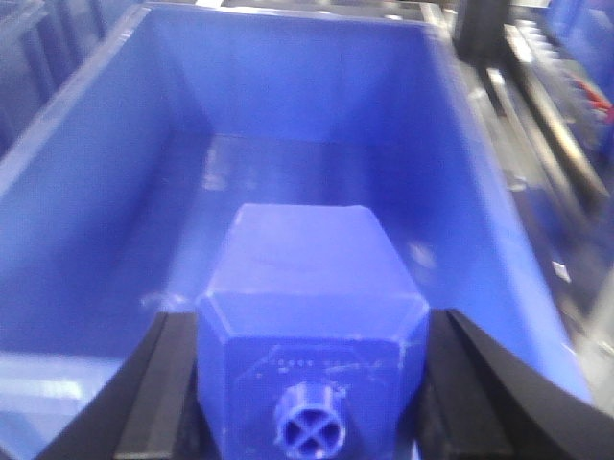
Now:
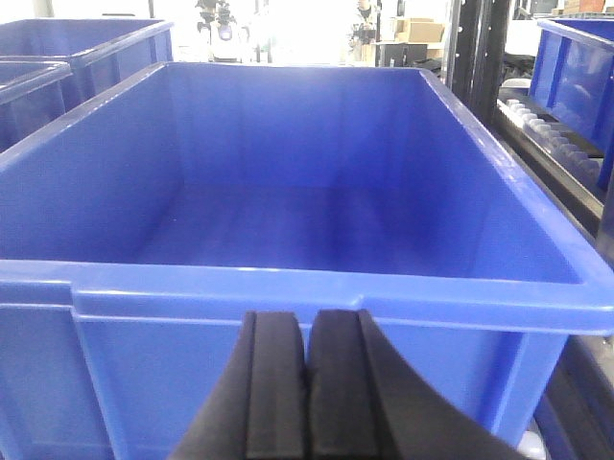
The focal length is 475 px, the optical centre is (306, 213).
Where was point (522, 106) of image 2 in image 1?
[536, 32]
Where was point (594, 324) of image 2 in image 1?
out of view
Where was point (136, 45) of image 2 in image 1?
out of view
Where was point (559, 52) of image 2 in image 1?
out of view
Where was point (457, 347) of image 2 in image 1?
out of view
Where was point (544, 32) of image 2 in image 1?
out of view
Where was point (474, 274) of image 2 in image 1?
hidden
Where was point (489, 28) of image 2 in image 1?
out of view
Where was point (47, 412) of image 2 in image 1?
out of view
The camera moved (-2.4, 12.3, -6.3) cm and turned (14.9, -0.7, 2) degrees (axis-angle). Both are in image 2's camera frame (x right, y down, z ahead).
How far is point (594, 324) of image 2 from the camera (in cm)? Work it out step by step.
Match in image 1: out of view, so can't triangulate
Depth ≈ 20.2 cm
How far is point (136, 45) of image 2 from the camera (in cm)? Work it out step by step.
Match in image 1: out of view, so can't triangulate
Depth ≈ 87.0 cm
